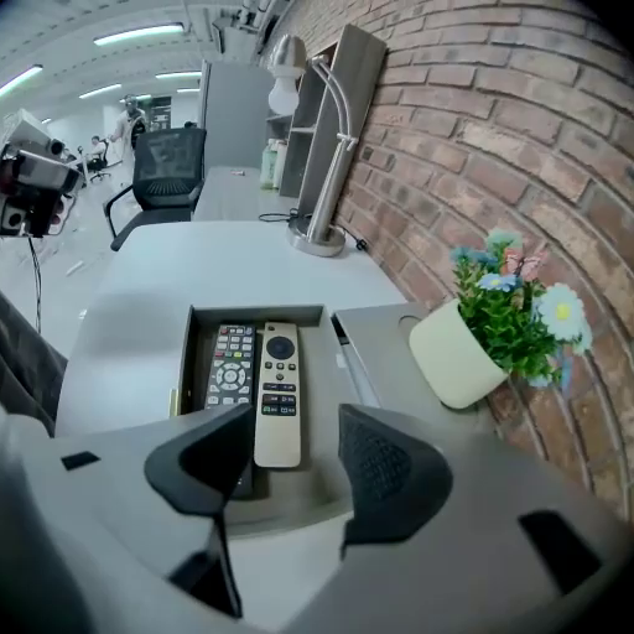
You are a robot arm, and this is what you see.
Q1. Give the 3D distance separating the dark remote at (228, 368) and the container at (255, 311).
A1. Around 8.0 cm.

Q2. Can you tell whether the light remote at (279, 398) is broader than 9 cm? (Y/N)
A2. N

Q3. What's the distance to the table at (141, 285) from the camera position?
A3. Somewhere near 26.4 cm.

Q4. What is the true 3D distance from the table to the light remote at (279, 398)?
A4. About 28.9 cm apart.

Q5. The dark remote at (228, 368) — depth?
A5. The camera is 19.1 cm from the dark remote at (228, 368).

